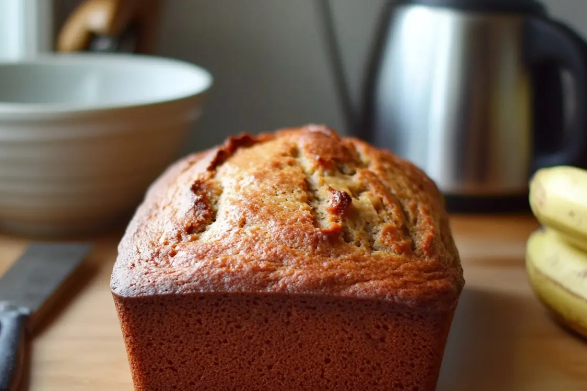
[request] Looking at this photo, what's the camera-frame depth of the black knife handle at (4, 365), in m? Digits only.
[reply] 0.387
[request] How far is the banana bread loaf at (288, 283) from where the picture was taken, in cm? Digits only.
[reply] 36.0
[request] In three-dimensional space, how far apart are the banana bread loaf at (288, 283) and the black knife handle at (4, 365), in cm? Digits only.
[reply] 10.8
